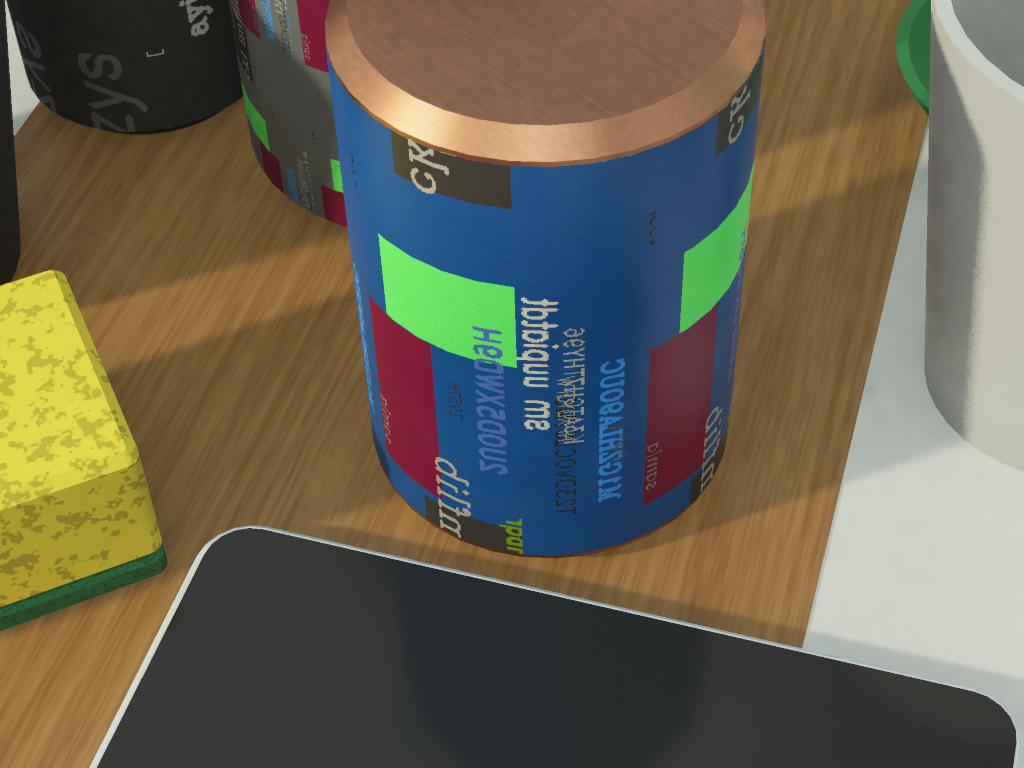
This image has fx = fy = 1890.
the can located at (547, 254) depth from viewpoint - 308 mm
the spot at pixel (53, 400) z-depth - 356 mm
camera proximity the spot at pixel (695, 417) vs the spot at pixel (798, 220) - the spot at pixel (695, 417)
